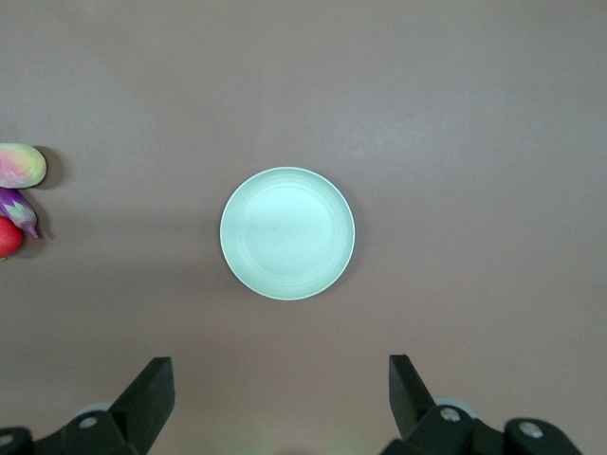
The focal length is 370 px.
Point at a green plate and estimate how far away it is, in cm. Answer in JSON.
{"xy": [287, 222], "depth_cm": 62.5}
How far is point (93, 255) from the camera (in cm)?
65.1
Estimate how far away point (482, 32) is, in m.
0.574
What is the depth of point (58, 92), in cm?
61.1
